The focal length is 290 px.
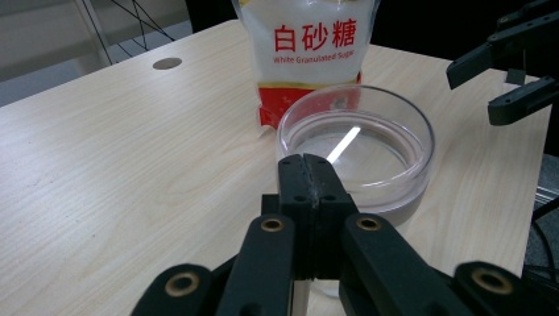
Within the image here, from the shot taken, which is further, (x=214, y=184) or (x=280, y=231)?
(x=214, y=184)

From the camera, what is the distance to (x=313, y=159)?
0.367ft

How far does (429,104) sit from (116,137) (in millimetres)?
374

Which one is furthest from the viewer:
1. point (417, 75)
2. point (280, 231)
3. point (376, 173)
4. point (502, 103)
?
point (417, 75)

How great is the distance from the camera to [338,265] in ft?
0.268

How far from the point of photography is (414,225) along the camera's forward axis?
22.5 centimetres

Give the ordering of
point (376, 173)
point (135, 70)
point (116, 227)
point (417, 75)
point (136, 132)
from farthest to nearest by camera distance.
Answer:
point (135, 70) > point (417, 75) > point (136, 132) > point (116, 227) > point (376, 173)

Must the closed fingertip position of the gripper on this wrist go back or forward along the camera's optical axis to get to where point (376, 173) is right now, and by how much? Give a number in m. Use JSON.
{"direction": "forward", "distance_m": 0.032}

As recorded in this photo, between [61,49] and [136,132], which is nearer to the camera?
[136,132]

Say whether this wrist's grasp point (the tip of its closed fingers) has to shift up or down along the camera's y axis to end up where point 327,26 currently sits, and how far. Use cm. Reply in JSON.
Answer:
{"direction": "up", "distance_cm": 11.6}

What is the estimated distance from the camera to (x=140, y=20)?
1.547 metres

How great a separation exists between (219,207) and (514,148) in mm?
298

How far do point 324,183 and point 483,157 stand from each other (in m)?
0.266

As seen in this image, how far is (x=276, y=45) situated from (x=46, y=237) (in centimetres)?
24.6

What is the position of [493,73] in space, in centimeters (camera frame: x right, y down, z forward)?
(30.7, -12.2, 40.6)

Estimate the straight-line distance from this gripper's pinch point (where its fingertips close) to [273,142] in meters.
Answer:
0.198

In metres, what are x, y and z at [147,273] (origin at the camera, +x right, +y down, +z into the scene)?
(-0.095, 0.082, 0.203)

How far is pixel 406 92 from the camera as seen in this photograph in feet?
1.236

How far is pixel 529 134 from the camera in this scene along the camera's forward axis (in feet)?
0.990

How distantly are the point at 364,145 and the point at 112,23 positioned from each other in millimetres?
1771

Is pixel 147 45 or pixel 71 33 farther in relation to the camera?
pixel 147 45

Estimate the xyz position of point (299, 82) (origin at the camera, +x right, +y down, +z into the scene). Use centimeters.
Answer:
(1.9, -7.1, 26.5)

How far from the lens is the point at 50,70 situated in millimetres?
1374

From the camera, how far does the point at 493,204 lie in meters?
0.237

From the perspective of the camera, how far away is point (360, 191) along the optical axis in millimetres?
108

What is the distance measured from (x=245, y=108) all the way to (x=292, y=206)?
0.297m

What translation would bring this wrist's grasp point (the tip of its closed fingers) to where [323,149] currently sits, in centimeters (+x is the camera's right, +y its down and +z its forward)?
(1.6, -1.2, 5.1)
